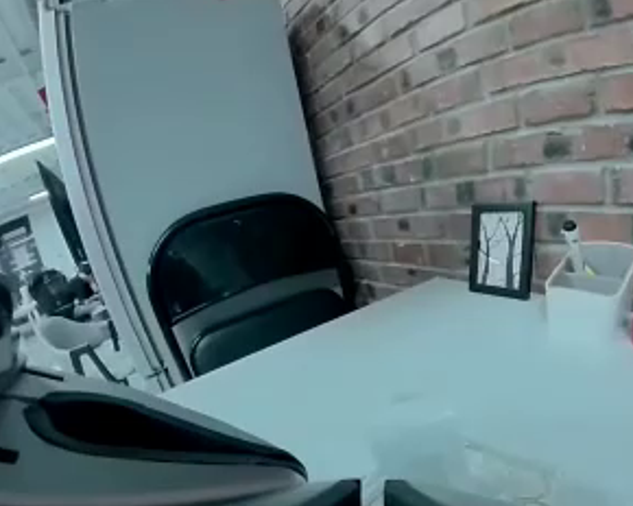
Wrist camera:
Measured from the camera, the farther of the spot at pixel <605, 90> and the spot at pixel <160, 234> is the spot at pixel <160, 234>.
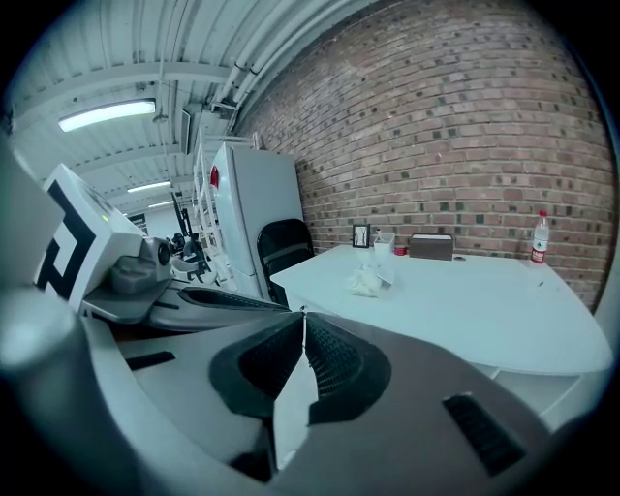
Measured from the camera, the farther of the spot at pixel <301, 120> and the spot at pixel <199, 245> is the spot at pixel <199, 245>.
